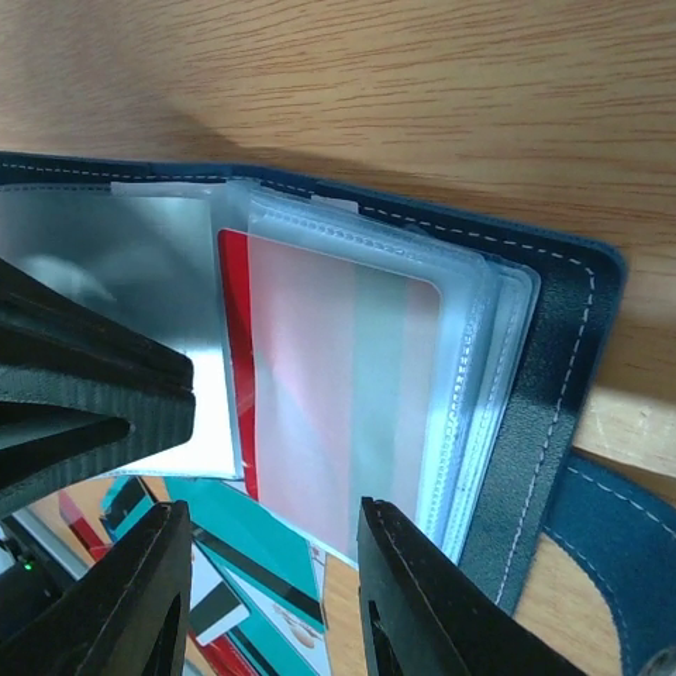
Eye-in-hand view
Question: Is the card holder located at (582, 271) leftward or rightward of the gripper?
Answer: Right

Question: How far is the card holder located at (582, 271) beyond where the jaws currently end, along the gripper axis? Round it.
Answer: 1 cm

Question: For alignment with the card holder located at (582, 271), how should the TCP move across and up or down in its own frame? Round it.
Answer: Right by 5 cm; up by 4 cm

